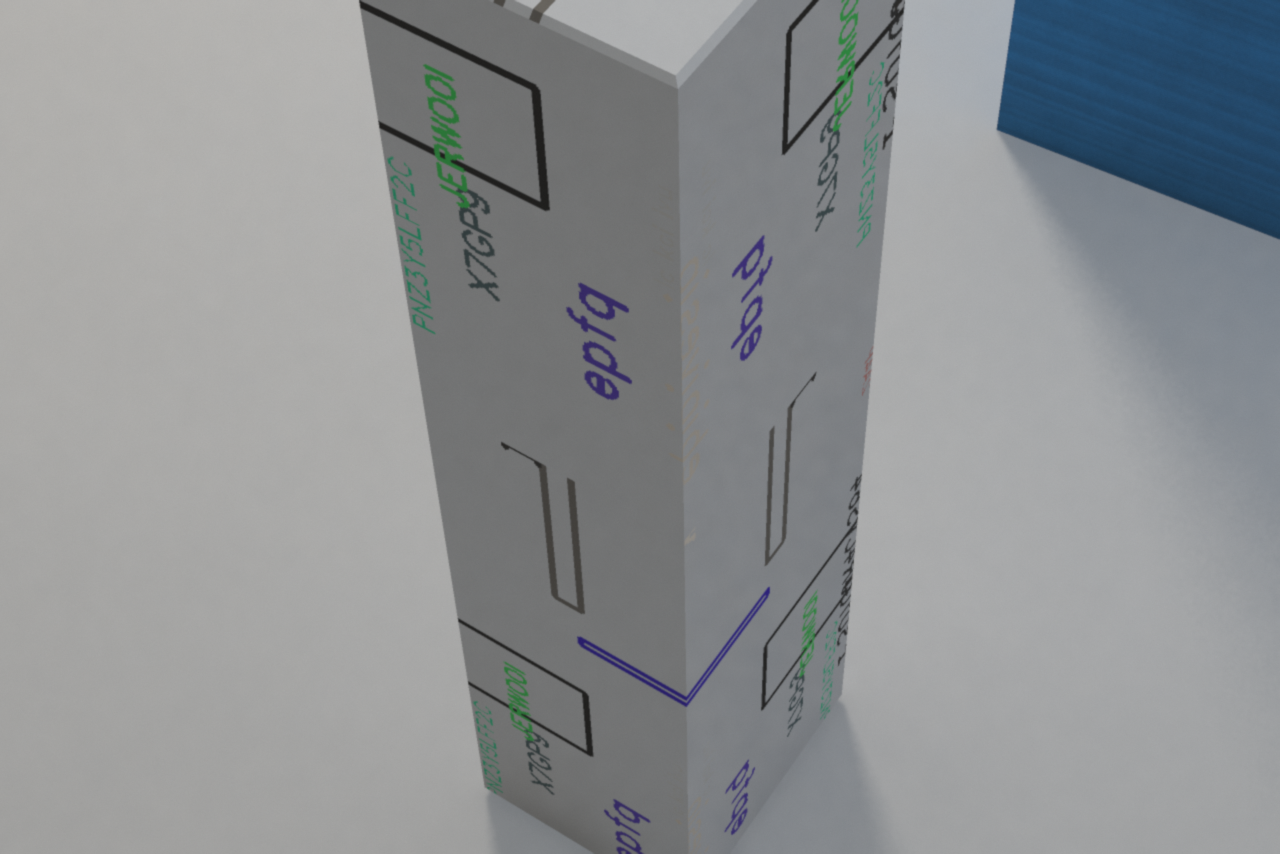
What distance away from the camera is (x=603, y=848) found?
39.8 centimetres

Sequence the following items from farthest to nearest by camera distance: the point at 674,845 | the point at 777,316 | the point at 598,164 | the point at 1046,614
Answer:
the point at 1046,614
the point at 674,845
the point at 777,316
the point at 598,164

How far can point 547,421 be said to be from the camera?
304 mm

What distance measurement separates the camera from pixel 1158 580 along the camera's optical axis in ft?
1.416

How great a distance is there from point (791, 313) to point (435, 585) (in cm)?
15.0

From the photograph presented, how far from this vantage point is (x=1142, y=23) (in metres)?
0.454

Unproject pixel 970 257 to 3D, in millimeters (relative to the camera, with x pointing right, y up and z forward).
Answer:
(65, 33, 476)

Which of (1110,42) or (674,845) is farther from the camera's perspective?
(1110,42)

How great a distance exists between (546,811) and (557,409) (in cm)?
12.0

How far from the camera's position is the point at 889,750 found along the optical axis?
41.3 centimetres

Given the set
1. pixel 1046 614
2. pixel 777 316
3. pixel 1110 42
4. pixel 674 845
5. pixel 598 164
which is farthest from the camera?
pixel 1110 42

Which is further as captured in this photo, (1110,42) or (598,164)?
(1110,42)

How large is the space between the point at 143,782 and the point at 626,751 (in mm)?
97

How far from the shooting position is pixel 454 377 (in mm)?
310

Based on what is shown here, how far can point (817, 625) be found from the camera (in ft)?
1.255

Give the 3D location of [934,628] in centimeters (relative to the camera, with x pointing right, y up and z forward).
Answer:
(5.2, -3.6, 42.7)

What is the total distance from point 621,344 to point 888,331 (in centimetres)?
19.2

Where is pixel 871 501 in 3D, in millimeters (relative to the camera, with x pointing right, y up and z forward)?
(42, -14, 443)

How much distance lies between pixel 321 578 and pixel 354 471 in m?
0.024

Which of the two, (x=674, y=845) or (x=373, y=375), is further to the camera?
(x=373, y=375)

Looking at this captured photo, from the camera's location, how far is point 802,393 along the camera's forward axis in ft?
1.051

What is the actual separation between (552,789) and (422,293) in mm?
120

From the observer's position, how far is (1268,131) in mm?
457
